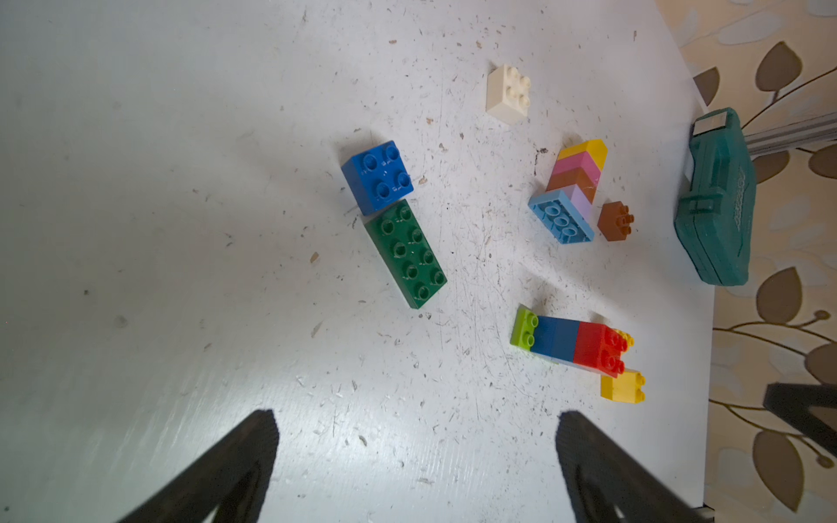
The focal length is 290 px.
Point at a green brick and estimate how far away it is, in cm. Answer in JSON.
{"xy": [405, 253], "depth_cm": 18.8}
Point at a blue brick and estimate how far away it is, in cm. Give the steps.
Location: (378, 177)
Edge pixels: (352, 190), (404, 166)
Apparent size = √((404 - 352)² + (190 - 166)²) = 57 px
Real size ≈ 3.5 cm
Distance = focal length × real size / apparent size = 290 × 3.5 / 57 = 17.8 cm
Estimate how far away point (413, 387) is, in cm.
20.3
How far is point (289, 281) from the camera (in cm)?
16.2
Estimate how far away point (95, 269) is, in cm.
12.2
